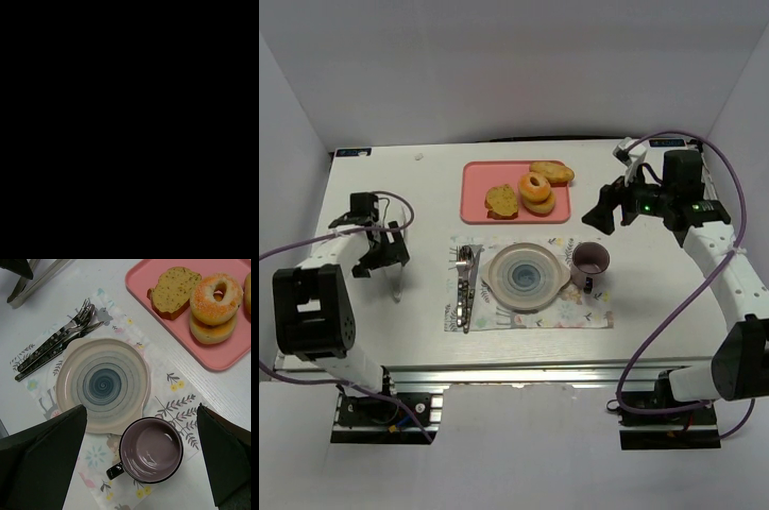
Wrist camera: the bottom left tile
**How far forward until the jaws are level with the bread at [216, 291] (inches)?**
~11.2 inches.

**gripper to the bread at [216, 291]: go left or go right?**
Right.

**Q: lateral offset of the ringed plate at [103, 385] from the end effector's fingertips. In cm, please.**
Left by 8.5 centimetres.

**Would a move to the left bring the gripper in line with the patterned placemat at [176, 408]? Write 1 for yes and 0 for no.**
0

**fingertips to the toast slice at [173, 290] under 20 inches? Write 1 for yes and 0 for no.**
1

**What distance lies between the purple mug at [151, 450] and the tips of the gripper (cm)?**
~22.5 centimetres.

